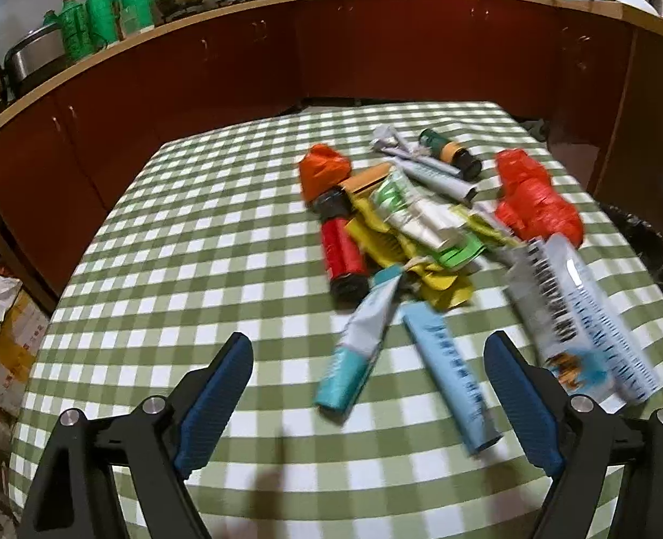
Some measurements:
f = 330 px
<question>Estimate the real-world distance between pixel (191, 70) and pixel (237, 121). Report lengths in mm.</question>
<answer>~406 mm</answer>
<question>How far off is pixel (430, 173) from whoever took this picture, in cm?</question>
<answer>~25 cm</answer>
